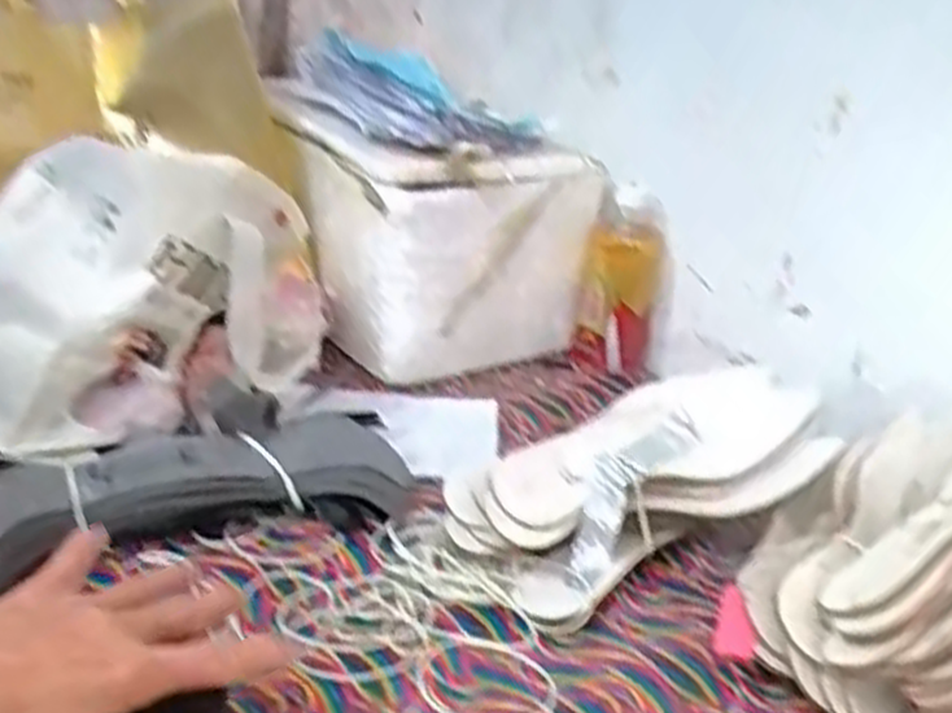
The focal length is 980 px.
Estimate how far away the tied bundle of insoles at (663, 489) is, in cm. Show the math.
Opposite edges: (500, 586), (812, 390)
Real size: about 26.8 cm
Size in the image = sqrt((812 - 500)^2 + (586 - 390)^2) = 368 px
Distance = focal length * real size / size in the image = 980 * 26.8 / 368 = 71.4 cm
